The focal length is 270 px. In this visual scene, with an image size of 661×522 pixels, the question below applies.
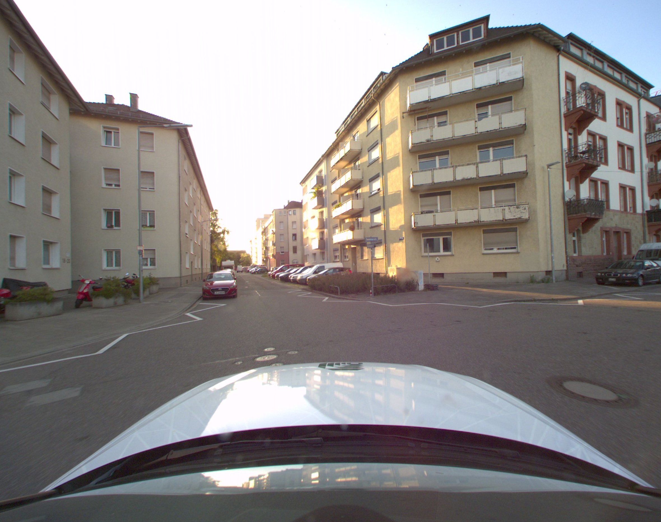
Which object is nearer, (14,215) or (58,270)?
(14,215)

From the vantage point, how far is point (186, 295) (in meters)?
15.9

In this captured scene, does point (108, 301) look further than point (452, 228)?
No

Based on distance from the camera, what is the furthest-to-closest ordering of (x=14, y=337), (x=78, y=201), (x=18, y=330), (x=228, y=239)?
(x=228, y=239), (x=78, y=201), (x=18, y=330), (x=14, y=337)

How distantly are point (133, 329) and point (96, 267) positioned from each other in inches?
688

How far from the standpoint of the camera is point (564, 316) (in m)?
7.15

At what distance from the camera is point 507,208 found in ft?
53.2

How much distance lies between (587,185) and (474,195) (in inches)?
355

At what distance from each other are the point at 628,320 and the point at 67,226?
82.2 ft

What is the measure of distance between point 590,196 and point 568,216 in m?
3.48

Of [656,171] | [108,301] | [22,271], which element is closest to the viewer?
[108,301]

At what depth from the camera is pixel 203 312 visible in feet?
34.0

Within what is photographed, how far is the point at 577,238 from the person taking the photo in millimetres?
18867

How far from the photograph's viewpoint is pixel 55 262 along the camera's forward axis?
50.7ft

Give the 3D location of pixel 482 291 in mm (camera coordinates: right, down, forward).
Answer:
(7466, 1461, 13213)

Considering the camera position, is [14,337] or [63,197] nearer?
[14,337]

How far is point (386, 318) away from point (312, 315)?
2.30 meters

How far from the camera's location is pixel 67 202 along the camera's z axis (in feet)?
54.2

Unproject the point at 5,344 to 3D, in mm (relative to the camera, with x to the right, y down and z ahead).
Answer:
(-7570, 1910, 6537)

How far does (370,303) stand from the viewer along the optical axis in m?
10.9

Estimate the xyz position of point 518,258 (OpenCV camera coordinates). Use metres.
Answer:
(11.93, -0.16, 17.00)

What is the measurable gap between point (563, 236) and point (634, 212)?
11.5 m

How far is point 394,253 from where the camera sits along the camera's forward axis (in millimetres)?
21106
